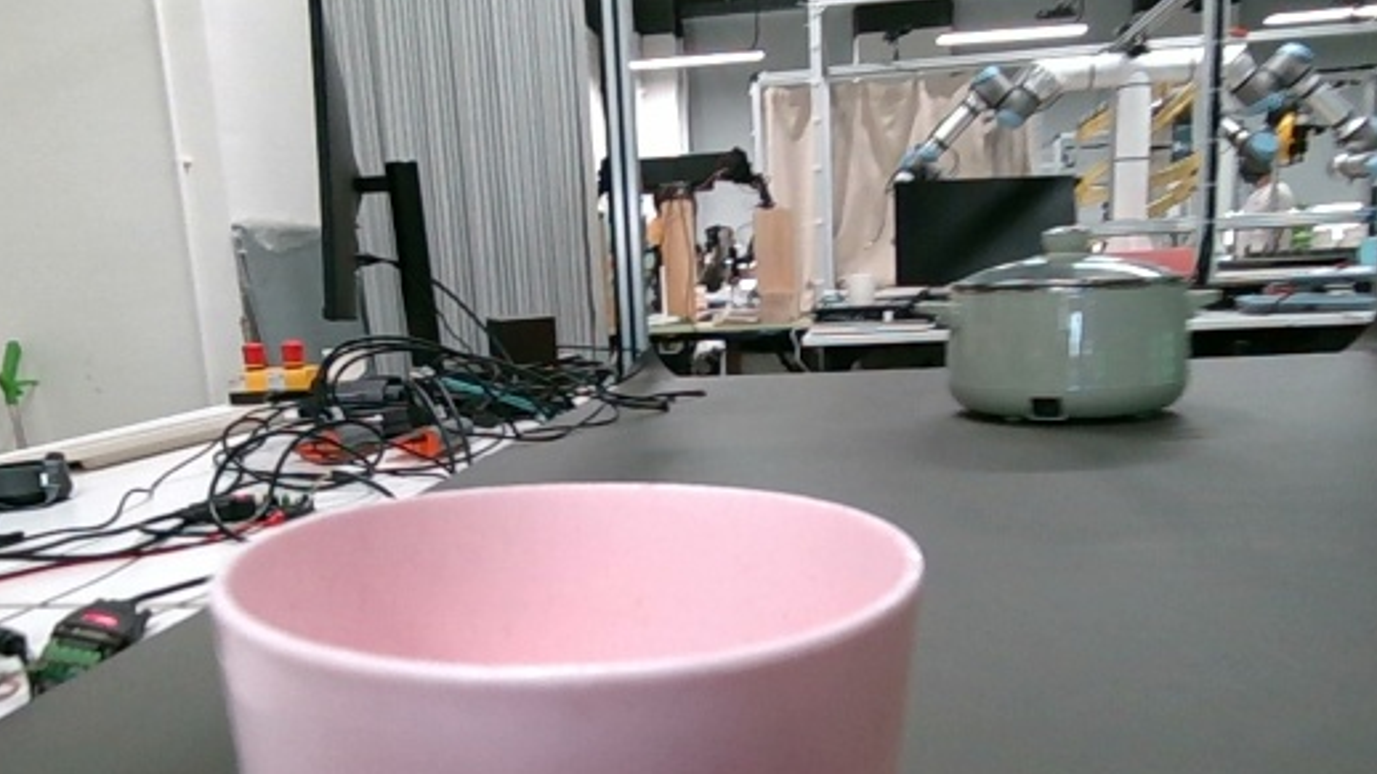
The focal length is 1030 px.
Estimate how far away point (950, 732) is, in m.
0.37
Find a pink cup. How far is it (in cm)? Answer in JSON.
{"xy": [570, 735], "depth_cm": 7.2}
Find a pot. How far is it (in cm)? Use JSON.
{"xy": [1072, 333], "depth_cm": 99.8}
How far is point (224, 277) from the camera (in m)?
2.46
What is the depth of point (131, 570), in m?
0.68
